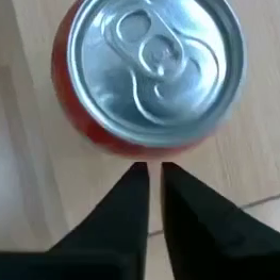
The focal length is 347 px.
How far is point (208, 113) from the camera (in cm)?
10.4
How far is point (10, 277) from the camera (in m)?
0.04
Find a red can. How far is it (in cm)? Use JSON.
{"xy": [151, 50], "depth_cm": 10.4}
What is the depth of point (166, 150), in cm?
10.6
